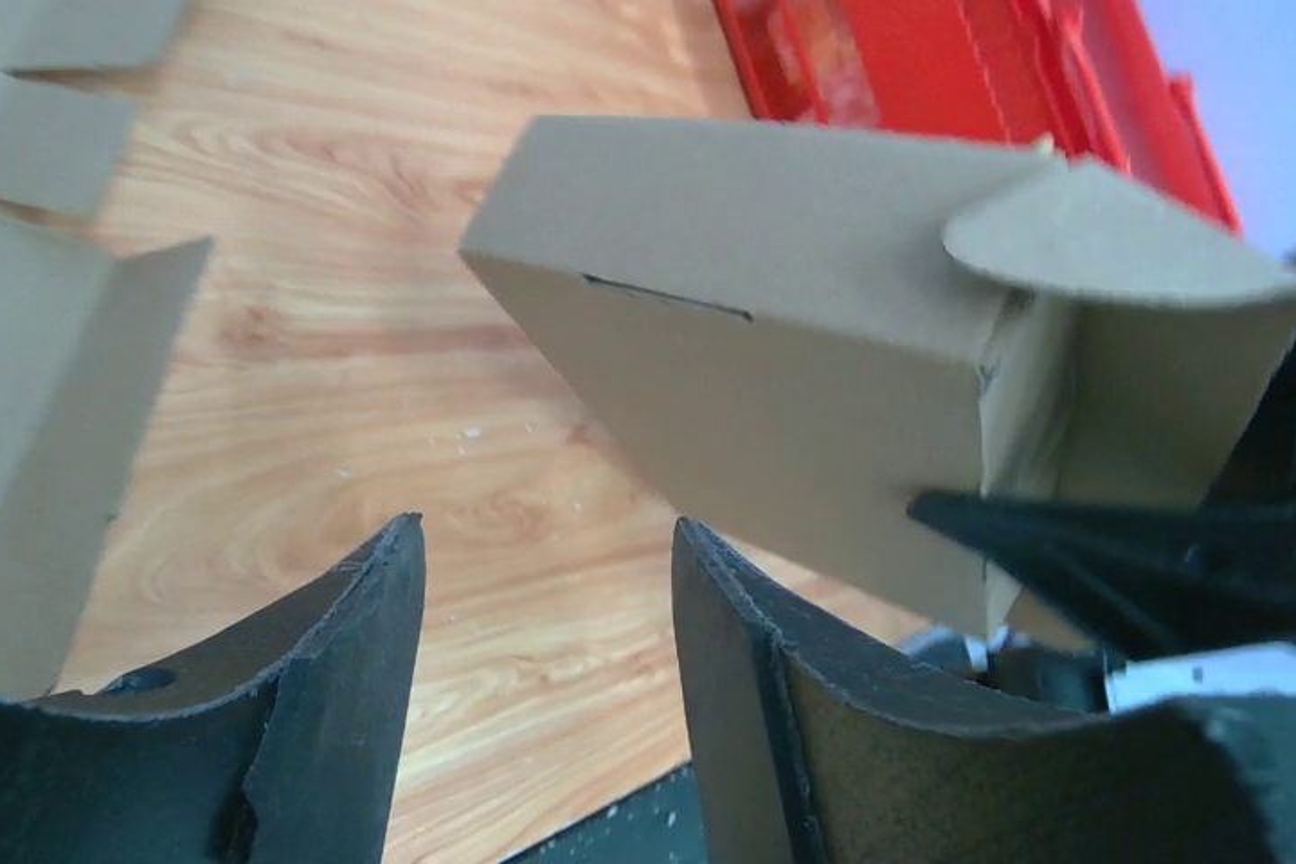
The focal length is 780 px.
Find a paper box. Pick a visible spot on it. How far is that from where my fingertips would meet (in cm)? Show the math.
Where the fingertips would meet: at (546, 531), depth ≈ 14.9 cm
Paper box: at (855, 319), depth ≈ 20.0 cm
Ahead = object depth - fingertip depth = 20.0 - 14.9 = 5.1 cm
Right of the fingertips ≈ 7.9 cm
Down from the fingertips ≈ -4.8 cm
Straight-line distance = √(ahead² + right² + down²) = √(5.1² + 7.9² + (-4.8)²) = 10.6 cm
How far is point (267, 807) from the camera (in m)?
0.065
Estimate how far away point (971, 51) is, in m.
0.530
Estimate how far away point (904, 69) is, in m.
0.569
